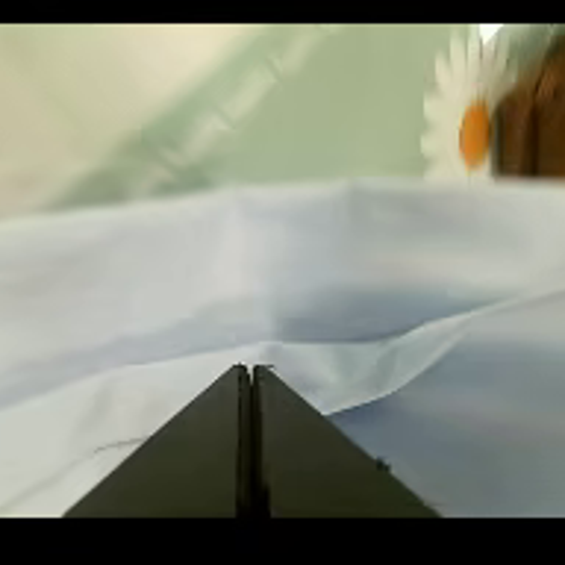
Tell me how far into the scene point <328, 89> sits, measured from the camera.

0.344 m

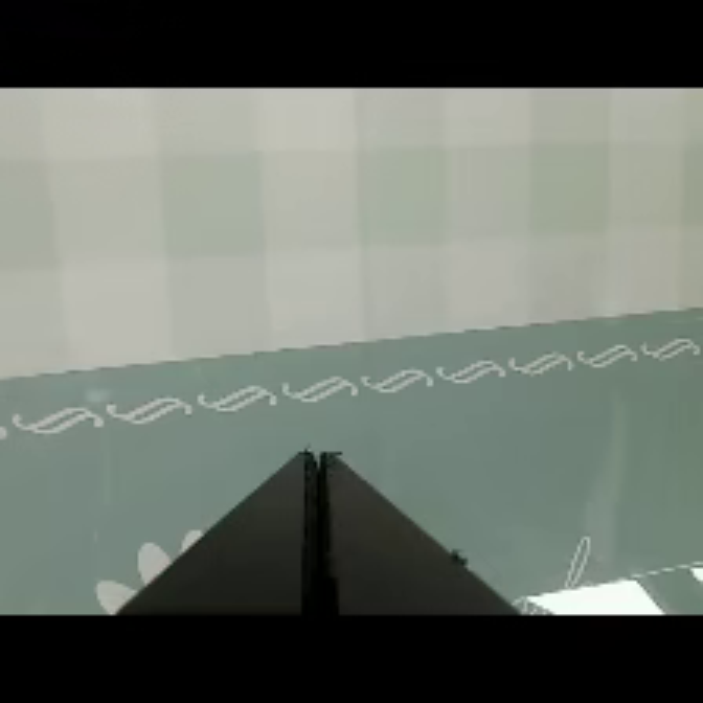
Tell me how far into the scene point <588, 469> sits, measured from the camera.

0.356 m

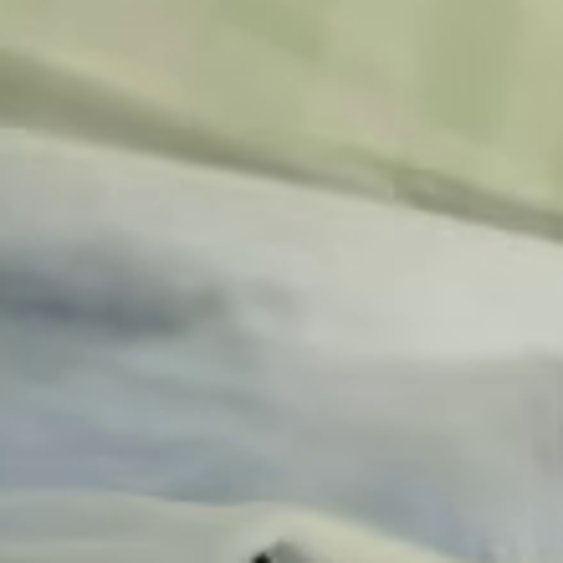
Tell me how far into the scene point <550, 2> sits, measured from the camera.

0.367 m

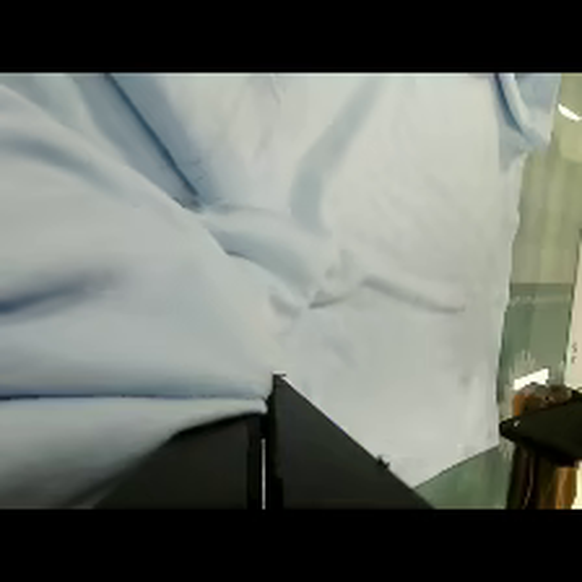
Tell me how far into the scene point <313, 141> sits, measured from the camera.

0.319 m

